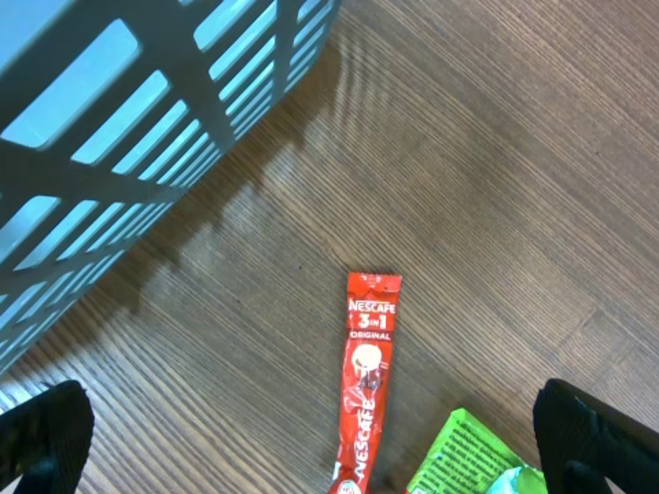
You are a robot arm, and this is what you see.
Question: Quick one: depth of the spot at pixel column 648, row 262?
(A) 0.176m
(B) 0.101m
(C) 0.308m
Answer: C

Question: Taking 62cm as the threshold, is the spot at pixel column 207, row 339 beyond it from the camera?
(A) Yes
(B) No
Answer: B

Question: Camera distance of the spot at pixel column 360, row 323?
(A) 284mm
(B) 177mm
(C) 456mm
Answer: A

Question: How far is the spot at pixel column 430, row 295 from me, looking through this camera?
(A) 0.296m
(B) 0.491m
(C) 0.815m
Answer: A

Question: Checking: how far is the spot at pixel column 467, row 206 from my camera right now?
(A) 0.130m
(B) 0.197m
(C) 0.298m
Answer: C

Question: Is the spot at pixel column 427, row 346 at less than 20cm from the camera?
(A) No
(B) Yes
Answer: A

